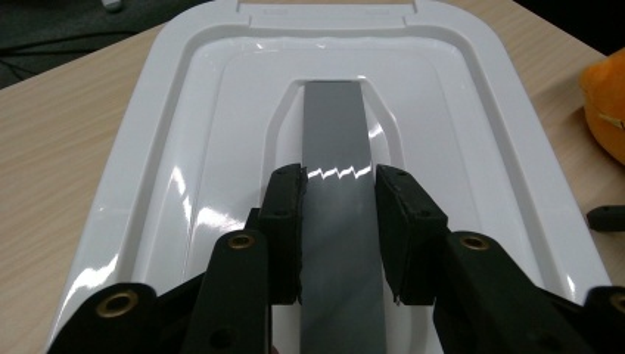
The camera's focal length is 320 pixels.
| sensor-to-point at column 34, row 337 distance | 21.1 centimeters. |
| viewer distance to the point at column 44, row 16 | 133.3 centimeters. |
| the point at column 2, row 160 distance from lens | 27.5 centimeters. |
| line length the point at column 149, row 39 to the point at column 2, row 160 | 17.9 centimeters. |
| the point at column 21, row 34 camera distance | 128.1 centimeters. |
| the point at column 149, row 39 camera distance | 34.9 centimeters. |
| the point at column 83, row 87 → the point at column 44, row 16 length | 147.5 centimeters. |
